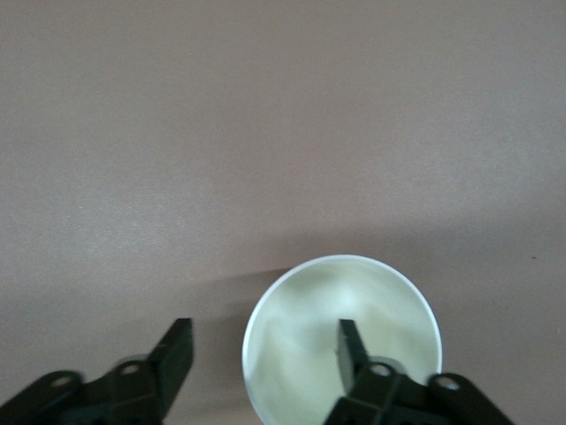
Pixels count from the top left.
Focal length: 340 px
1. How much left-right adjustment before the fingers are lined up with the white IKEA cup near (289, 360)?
12mm to the right to line up with the white IKEA cup near (289, 360).
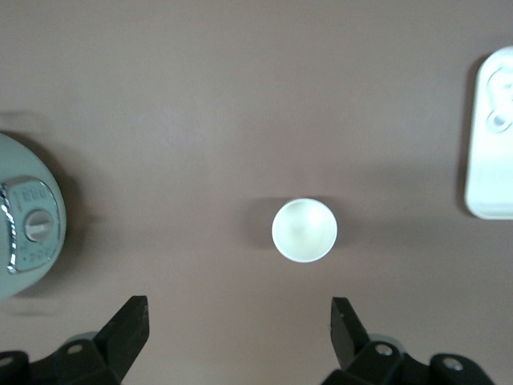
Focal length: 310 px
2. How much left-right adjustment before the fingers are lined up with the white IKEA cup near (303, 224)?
62mm to the right to line up with the white IKEA cup near (303, 224).
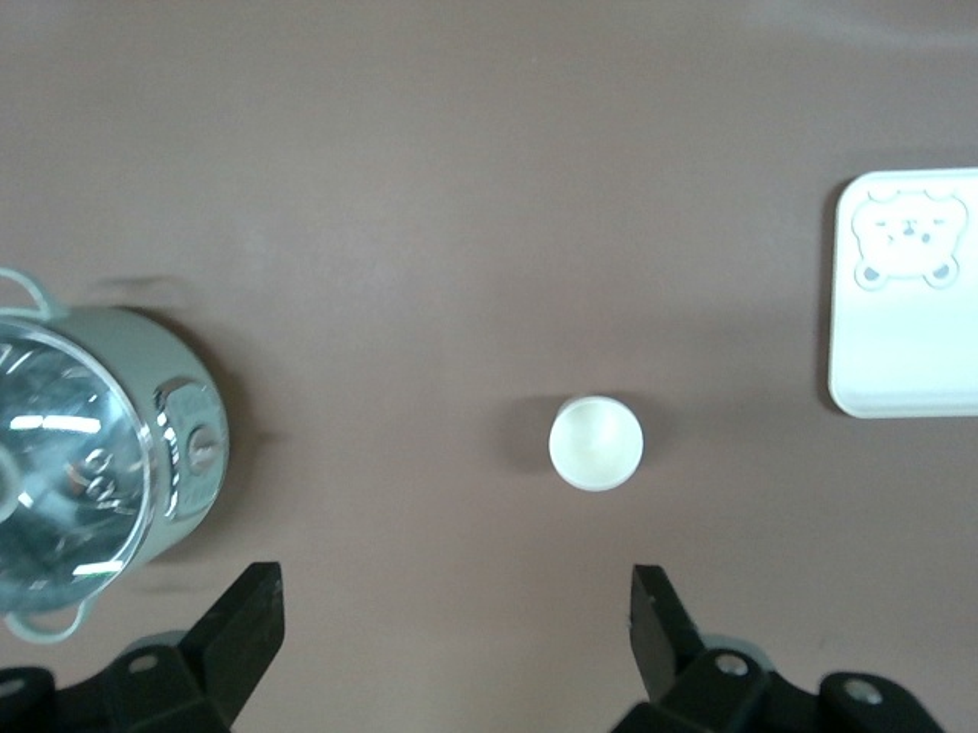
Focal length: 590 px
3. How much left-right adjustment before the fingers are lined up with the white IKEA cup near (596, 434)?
94mm to the right to line up with the white IKEA cup near (596, 434).
